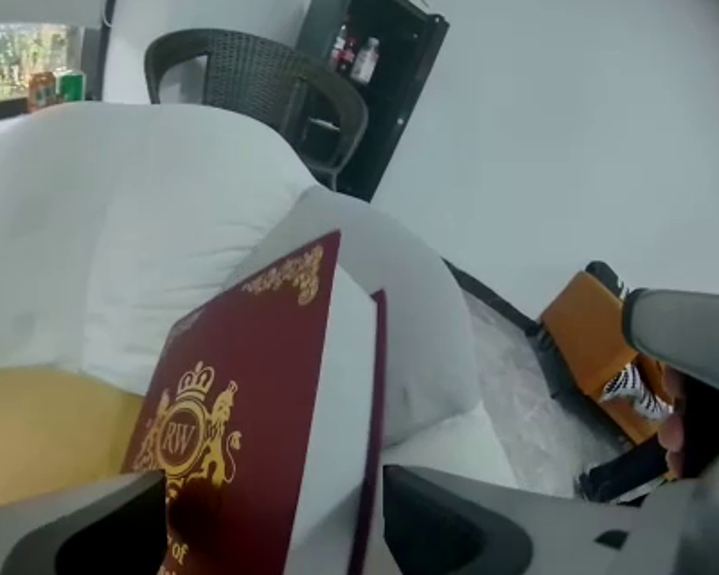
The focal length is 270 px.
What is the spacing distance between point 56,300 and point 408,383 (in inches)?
14.41

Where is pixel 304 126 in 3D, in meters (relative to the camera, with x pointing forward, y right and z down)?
(0.956, -0.174, -0.607)

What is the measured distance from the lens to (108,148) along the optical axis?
21.5cm

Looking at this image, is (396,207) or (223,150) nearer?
(223,150)

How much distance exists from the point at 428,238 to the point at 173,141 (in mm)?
1500

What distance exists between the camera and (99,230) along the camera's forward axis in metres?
0.202

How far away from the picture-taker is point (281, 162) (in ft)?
0.984

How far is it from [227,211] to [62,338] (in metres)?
0.236

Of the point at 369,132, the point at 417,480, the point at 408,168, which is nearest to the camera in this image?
the point at 417,480

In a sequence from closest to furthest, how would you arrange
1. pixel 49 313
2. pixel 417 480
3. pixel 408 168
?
pixel 417 480, pixel 49 313, pixel 408 168

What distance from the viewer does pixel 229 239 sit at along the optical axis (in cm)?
25.0

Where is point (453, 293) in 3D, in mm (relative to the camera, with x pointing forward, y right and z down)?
(257, 87, 5)

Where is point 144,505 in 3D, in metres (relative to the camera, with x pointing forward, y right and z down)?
(0.042, -0.054, 0.058)

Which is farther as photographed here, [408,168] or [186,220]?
[408,168]

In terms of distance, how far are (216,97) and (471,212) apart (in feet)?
4.367

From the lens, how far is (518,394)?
3.445 feet

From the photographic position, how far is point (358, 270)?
0.242 meters

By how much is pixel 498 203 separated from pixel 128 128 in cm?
162.2

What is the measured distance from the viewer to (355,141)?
2.164 ft

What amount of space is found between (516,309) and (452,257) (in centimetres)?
51.4

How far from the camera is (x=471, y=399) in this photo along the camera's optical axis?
0.727ft

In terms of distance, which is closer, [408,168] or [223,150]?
[223,150]

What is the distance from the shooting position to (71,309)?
0.604 ft
